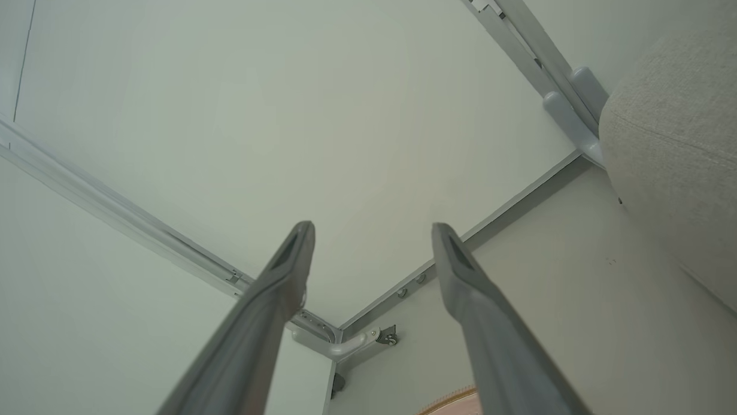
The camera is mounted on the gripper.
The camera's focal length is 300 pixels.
Of the two, the seat located at (675,147) and the spot at pixel (328,151), the one nearest the camera is the seat located at (675,147).
From the camera's viewpoint, the farther of the spot at pixel (540,311) and the spot at pixel (620,379) is the spot at pixel (540,311).
Seen from the camera, of the spot at pixel (626,383) and the spot at pixel (203,74) the further one is the spot at pixel (203,74).
Taking depth into account, the spot at pixel (597,51) and the seat located at (675,147) are 0.465 m apart.
Of the spot at pixel (385,321) and the spot at pixel (597,51), the one sitting further away is the spot at pixel (385,321).
Taking depth into account, the spot at pixel (328,151) and the spot at pixel (540,311) are 0.583 m apart.
